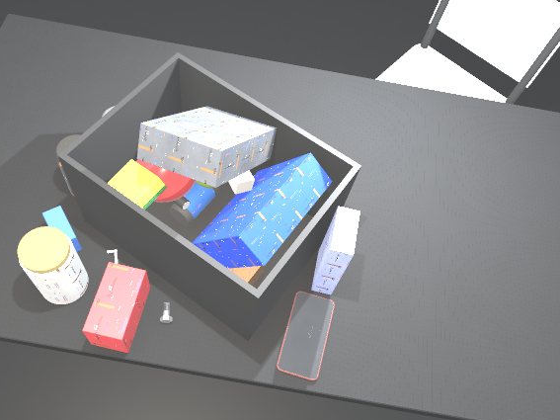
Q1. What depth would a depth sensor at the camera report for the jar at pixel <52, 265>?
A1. about 83.2 centimeters

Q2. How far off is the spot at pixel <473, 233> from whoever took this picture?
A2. about 113.9 centimeters

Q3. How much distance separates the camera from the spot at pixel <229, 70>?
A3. about 128.6 centimeters

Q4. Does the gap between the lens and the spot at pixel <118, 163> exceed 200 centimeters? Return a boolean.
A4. false

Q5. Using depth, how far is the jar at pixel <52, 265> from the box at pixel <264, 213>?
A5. about 34.4 centimeters

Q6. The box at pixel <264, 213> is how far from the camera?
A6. about 85.4 centimeters

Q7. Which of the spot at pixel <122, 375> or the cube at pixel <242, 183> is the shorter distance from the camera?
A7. the cube at pixel <242, 183>

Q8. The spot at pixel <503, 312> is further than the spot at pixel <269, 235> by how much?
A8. about 20.2 centimeters

